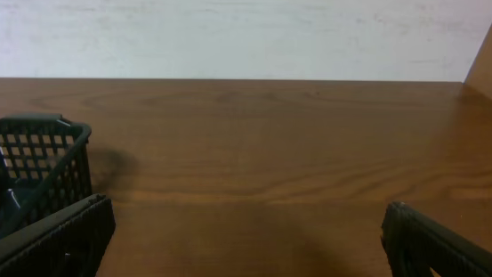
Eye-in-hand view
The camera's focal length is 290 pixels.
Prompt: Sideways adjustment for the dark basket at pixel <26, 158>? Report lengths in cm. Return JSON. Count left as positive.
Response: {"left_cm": 23.7}

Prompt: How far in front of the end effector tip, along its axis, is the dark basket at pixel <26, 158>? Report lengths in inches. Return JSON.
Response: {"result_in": 7.3}

